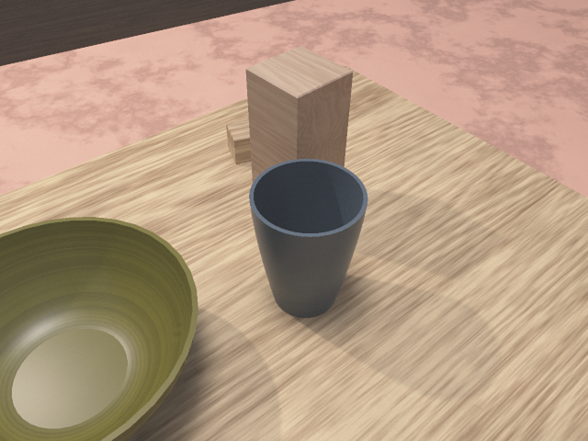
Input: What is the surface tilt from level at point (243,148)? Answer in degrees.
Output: 90
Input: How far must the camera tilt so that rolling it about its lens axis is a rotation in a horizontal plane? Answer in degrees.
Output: 46
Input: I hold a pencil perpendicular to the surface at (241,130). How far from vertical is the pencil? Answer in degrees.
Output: 0
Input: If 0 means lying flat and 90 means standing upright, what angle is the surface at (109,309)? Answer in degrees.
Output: 38
